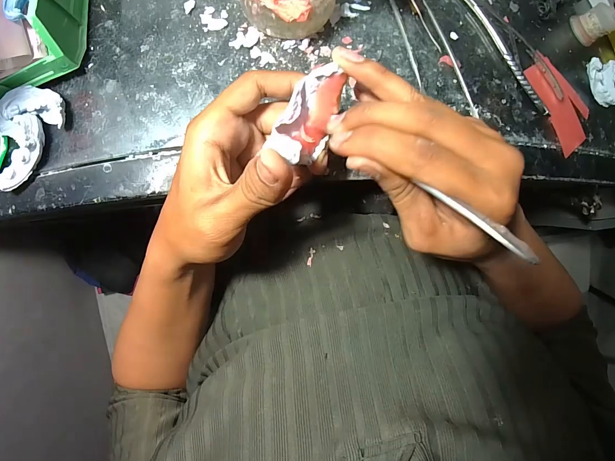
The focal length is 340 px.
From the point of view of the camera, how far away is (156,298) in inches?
9.50

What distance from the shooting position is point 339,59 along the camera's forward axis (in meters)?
0.164

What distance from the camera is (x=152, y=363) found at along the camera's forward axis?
0.283 m

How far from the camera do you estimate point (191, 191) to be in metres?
0.181

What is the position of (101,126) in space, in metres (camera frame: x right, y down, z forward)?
(-0.170, -0.091, 0.239)

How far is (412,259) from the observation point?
276 millimetres

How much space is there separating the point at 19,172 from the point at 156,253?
161mm

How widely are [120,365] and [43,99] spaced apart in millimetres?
274

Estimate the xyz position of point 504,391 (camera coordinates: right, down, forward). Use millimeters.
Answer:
(138, 104, 182)

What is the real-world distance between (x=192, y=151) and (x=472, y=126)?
0.151 metres

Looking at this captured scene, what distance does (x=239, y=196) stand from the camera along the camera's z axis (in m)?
0.165

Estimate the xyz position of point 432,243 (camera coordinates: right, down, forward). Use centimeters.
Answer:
(7.3, 0.7, 18.6)

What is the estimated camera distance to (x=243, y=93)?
185 mm

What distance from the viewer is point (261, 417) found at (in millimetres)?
202

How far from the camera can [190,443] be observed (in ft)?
0.632
